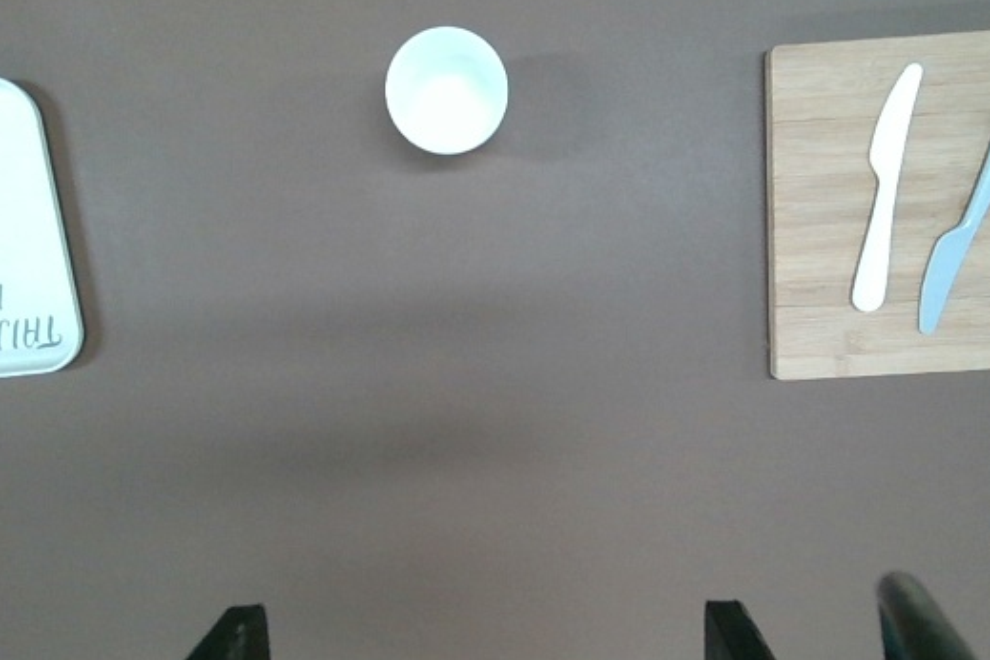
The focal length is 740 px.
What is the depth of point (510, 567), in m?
0.588
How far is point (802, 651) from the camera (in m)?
0.592
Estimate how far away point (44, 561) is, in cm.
60.0
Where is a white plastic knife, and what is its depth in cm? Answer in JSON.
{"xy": [887, 142], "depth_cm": 51.4}
